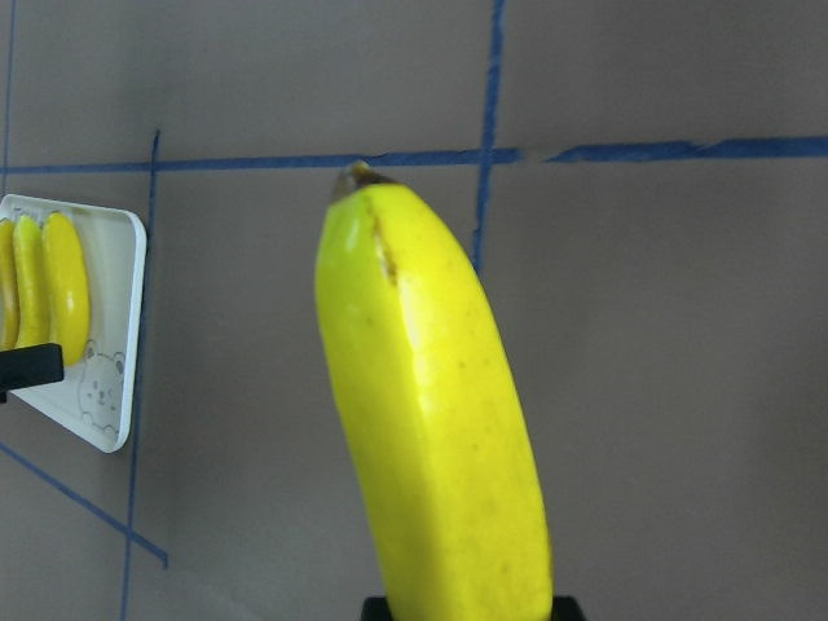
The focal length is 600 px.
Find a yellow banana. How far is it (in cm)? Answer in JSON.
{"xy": [428, 414], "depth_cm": 12.7}
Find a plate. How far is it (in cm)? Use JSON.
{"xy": [110, 375], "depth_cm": 67.9}
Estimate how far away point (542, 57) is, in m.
0.368
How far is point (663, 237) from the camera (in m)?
0.326
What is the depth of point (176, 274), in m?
0.602
